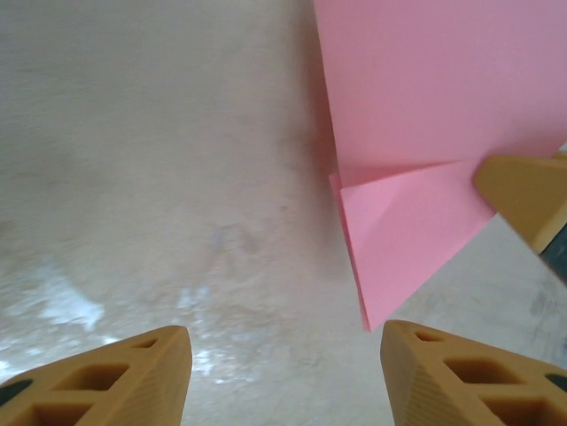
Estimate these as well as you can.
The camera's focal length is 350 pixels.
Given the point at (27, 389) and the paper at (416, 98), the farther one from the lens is the paper at (416, 98).
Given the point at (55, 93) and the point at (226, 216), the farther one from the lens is the point at (226, 216).
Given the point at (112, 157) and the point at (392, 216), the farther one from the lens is the point at (392, 216).
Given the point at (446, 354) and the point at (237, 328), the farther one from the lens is the point at (237, 328).
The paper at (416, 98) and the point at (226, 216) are four inches apart.
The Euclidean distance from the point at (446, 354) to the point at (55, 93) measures six inches.
